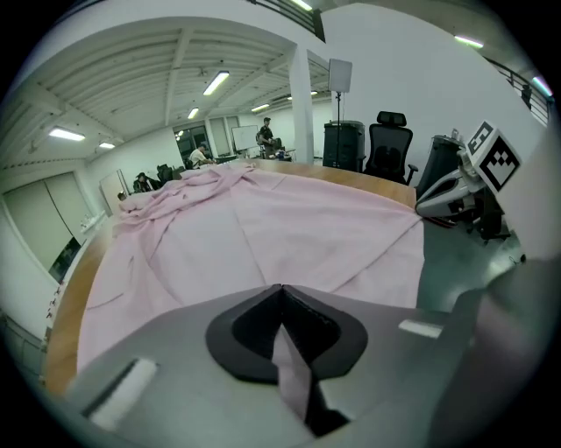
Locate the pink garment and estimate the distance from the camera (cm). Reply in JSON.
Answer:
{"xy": [263, 219], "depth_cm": 21.9}

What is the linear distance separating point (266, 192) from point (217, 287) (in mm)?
221

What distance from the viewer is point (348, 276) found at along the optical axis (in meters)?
0.123

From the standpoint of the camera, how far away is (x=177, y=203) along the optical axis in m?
0.320

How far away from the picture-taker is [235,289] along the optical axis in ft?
0.413

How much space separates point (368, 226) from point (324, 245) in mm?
81

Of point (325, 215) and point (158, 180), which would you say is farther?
point (158, 180)

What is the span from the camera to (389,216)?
7.18 inches

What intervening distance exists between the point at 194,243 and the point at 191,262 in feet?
0.133

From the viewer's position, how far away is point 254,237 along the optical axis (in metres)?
0.186

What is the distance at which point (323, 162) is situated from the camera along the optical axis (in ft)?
6.776

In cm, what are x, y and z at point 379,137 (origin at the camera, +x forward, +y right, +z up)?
(120.5, 120.5, 101.1)

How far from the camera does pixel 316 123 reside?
460.0 centimetres

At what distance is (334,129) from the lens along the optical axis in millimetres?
1592

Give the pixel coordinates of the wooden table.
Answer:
(63, 316)

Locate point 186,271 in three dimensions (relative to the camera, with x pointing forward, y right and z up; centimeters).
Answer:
(14.7, -12.1, -6.6)

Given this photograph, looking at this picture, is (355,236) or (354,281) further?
(355,236)

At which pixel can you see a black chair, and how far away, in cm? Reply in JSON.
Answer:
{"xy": [390, 150], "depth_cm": 117.3}

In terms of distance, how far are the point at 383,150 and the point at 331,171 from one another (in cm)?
148.6
